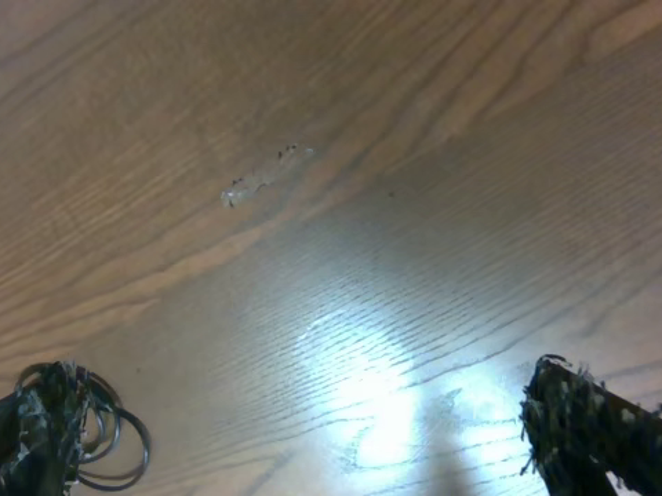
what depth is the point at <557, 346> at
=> The camera is 35.3 centimeters from the point at <557, 346>.
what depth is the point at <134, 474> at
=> The camera is 43.1 centimeters from the point at <134, 474>.
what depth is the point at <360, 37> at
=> The camera is 30.9 centimeters from the point at <360, 37>.
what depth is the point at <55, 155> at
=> The camera is 35.2 centimeters from the point at <55, 155>.
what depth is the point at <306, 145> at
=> The camera is 33.1 centimeters from the point at <306, 145>.
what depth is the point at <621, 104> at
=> The camera is 30.6 centimeters from the point at <621, 104>.
